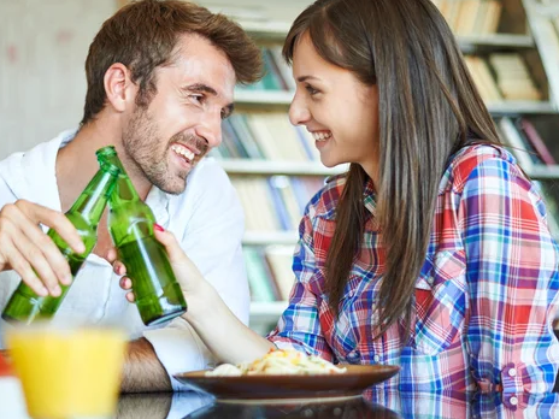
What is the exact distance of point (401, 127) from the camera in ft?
5.14

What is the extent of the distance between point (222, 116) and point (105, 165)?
3.62 feet

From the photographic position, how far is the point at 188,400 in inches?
49.9

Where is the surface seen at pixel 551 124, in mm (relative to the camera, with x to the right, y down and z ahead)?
(1156, -361, 4034)

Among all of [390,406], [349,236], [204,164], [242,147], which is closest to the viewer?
[390,406]

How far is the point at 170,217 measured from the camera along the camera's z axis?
6.40 feet

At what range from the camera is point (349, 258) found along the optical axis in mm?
1678

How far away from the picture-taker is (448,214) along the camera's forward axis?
1.52m

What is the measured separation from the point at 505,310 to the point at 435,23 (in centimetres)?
51

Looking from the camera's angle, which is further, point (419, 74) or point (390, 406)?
point (419, 74)

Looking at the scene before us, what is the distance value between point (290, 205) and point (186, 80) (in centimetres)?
193

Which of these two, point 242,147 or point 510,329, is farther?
point 242,147

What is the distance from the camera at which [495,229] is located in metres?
1.45

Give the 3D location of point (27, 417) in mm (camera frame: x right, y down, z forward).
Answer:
(-217, 179, 799)

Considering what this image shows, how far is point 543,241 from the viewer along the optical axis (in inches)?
57.2

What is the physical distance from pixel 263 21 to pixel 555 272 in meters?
2.52

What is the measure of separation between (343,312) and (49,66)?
282 centimetres

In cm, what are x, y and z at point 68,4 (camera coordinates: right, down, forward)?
(-94, -91, 416)

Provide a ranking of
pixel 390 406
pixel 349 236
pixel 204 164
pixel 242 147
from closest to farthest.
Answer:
pixel 390 406 → pixel 349 236 → pixel 204 164 → pixel 242 147

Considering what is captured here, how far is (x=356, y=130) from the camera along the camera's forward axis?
5.38 ft

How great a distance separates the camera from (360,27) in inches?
62.8

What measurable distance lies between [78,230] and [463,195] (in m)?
0.64
